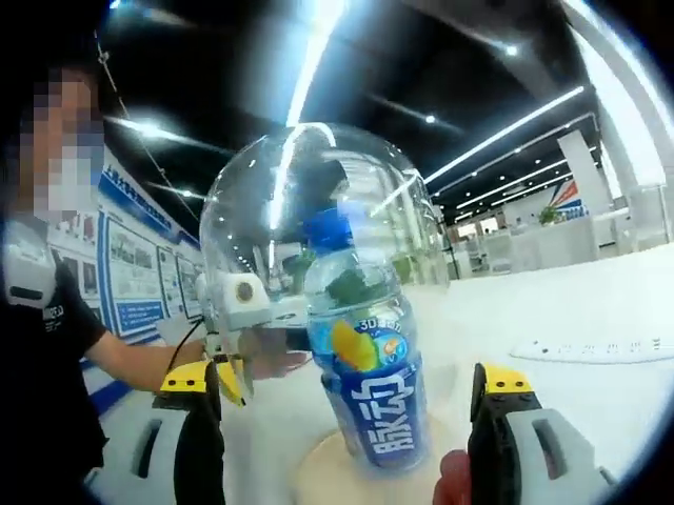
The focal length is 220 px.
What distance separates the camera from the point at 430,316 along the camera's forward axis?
63.6cm

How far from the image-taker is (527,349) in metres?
0.238

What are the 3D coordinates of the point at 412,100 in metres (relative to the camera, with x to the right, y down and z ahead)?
(0.840, -2.007, 2.210)

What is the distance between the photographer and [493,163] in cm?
349.4

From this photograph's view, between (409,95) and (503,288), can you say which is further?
(409,95)

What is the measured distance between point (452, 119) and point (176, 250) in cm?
486.3

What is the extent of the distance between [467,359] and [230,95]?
271.4cm

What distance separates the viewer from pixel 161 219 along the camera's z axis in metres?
2.539

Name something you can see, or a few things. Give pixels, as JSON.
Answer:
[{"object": "white power strip", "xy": [596, 348]}]

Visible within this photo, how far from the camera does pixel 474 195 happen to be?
450.6 centimetres

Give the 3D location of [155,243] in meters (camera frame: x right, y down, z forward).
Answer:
(-2.645, -0.218, 2.265)

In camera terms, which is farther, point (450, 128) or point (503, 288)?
point (450, 128)

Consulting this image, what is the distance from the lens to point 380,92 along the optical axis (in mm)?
2071

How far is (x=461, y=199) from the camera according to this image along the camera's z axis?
15.611 ft

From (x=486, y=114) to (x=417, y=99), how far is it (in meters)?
1.182

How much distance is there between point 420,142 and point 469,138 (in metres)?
0.885

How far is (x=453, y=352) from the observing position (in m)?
0.345

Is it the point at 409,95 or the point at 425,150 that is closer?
the point at 409,95
